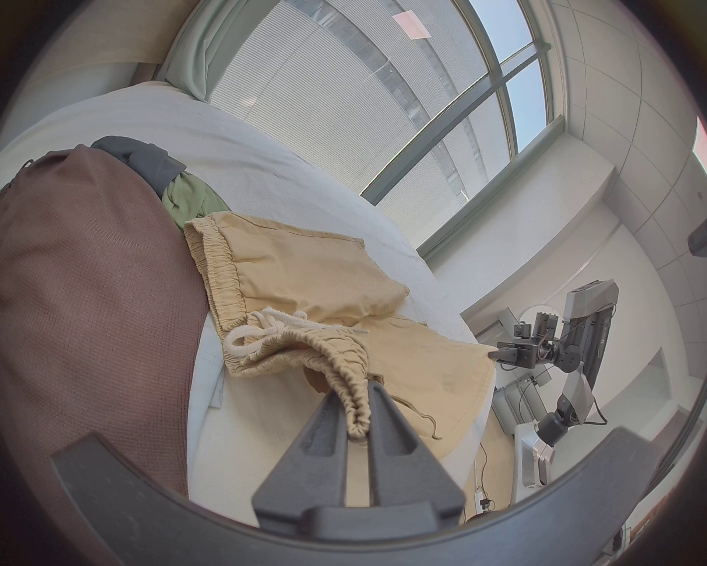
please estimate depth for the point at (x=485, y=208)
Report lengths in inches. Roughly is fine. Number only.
70
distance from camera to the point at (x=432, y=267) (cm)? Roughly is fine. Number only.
214
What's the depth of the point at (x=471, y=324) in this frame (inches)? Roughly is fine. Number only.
89
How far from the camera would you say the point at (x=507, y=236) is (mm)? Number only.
1640
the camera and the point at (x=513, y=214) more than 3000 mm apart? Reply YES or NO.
NO.
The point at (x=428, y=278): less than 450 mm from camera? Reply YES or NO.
NO.
